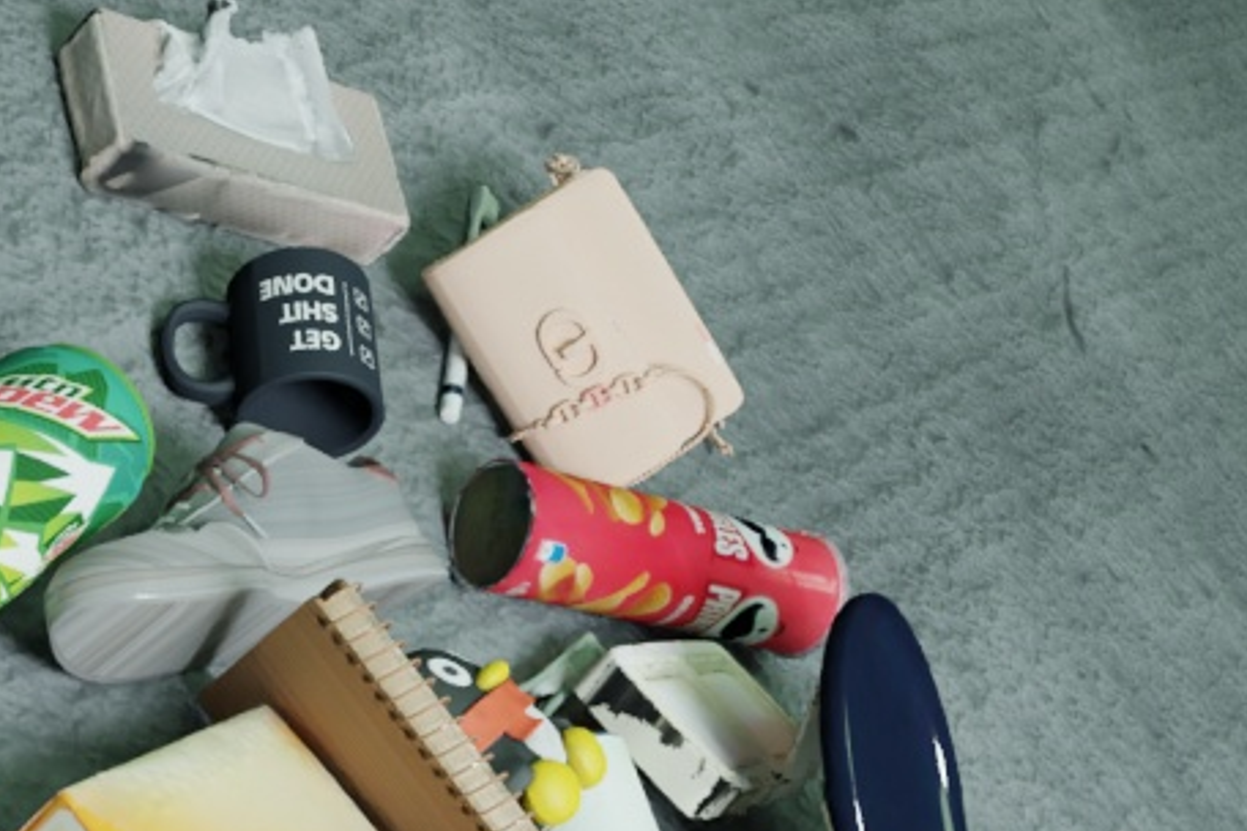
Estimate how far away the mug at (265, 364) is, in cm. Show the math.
Opposite edges: (152, 351), (378, 351)
Physical size parallel to the image plane ≈ 10.8 cm
Size in pixels = 378 - 152 = 226 px
Focal length ≈ 2510 px
Distance = focal length × physical size / size in pixels = 2510 × 10.8 / 226 = 119.9 cm
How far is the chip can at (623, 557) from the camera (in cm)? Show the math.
Opposite edges: (450, 511), (839, 612)
Physical size parallel to the image plane ≈ 21.2 cm
Size in pixels = √((839 - 450)² + (612 - 511)²) = 402 px
Distance = focal length × physical size / size in pixels = 2510 × 21.2 / 402 = 132.4 cm
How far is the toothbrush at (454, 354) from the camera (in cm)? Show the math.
Opposite edges: (487, 184), (445, 425)
Physical size parallel to the image plane ≈ 13.4 cm
Size in pixels = √((487 - 445)² + (425 - 184)²) = 245 px
Distance = focal length × physical size / size in pixels = 2510 × 13.4 / 245 = 137.3 cm
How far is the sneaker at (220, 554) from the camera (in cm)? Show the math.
Opposite edges: (45, 633), (404, 487)
Physical size parallel to the image plane ≈ 17.0 cm
Size in pixels = √((404 - 45)² + (633 - 487)²) = 388 px
Distance = focal length × physical size / size in pixels = 2510 × 17.0 / 388 = 110.0 cm
